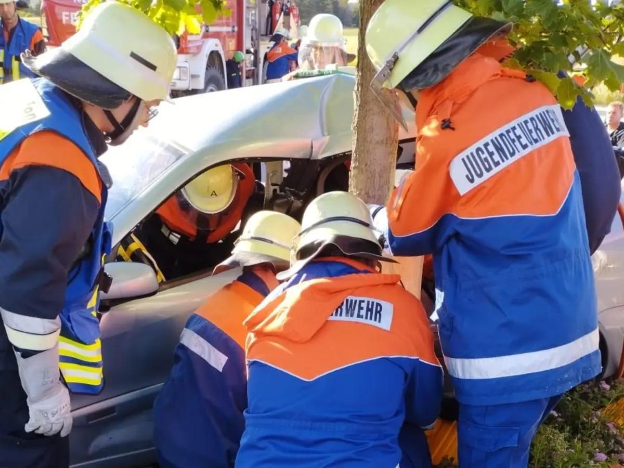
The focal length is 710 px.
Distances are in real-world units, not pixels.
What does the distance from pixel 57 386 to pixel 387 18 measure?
4.82 feet

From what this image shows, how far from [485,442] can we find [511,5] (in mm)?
1251

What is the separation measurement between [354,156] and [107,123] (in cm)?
106

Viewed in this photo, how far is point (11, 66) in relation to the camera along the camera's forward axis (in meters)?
7.07

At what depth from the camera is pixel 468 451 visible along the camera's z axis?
7.12 feet

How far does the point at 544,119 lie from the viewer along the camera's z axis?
2.09 metres

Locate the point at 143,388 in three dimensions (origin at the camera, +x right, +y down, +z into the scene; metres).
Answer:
(-0.67, 0.61, 2.80)

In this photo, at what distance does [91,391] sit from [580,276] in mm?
1578

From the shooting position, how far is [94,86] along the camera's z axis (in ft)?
6.79

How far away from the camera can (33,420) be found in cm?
207

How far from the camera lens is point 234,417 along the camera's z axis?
2.46 m

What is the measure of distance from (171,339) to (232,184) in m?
1.08

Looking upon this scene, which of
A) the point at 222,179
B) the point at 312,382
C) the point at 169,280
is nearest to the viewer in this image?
the point at 312,382

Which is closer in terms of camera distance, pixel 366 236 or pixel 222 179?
pixel 366 236

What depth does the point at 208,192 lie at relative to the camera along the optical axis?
3553 mm

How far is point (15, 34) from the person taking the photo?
275 inches

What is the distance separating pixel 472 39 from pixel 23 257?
136 cm

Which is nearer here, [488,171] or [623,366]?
[488,171]

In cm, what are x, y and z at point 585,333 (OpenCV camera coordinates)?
(82, 30, 215)

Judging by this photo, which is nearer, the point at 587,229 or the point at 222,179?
the point at 587,229

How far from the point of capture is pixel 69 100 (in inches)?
83.2

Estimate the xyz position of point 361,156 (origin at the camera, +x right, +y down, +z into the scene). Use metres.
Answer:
(0.20, -0.31, 2.84)

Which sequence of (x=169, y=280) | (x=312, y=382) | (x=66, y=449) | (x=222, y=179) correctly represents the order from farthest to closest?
(x=222, y=179) → (x=169, y=280) → (x=66, y=449) → (x=312, y=382)
